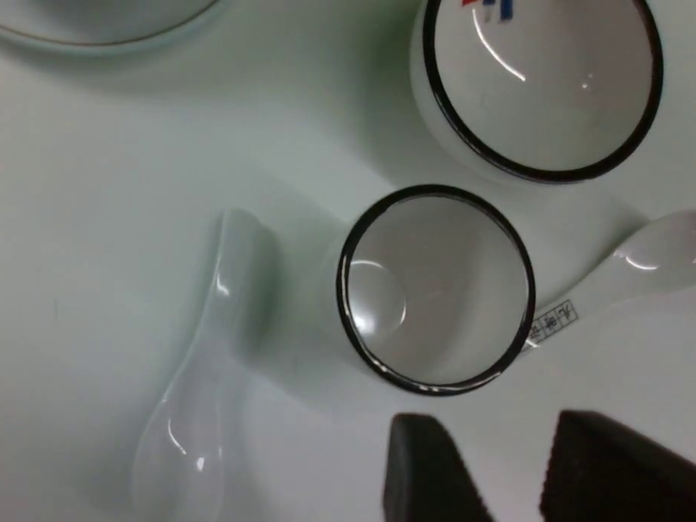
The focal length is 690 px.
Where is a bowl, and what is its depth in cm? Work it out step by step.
Position in the image: (535, 70)
Edge pixels: (413, 92), (661, 92)
Size in pixels = 661 − 413 = 248 px
Actual size ≈ 11.2 cm
Distance from the camera = focal length × actual size / size in pixels = 690 × 11.2 / 248 = 31.2 cm
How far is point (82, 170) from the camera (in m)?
0.312
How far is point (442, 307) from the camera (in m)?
0.303
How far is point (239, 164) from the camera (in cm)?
32.7
